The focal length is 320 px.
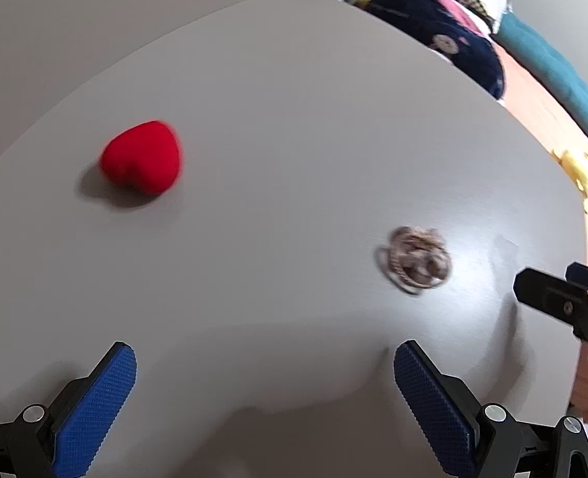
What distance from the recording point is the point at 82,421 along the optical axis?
0.061 meters

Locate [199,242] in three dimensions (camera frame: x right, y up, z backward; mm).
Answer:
(-50, -1, -165)

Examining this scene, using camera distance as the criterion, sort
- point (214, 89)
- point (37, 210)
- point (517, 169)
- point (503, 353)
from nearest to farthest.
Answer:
1. point (37, 210)
2. point (503, 353)
3. point (214, 89)
4. point (517, 169)

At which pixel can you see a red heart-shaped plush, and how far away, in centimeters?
[142, 157], 15.5 centimeters

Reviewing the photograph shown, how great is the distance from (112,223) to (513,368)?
0.933 feet

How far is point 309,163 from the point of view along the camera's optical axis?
20.4cm

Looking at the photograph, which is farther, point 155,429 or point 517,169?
point 517,169

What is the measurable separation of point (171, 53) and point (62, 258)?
0.636ft

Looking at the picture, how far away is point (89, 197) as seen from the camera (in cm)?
16.1

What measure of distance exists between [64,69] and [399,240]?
0.268 meters

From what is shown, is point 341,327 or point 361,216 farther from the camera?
point 361,216

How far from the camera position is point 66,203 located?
155mm

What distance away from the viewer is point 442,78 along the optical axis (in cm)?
30.9

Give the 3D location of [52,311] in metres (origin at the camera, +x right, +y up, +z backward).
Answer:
(-0.127, -0.036, -0.130)

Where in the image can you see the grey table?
[266, 142]

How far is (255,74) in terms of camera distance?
23.3 cm

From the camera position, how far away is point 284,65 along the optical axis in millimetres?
246

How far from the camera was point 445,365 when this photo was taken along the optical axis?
0.168m

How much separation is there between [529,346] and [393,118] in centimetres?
21.7
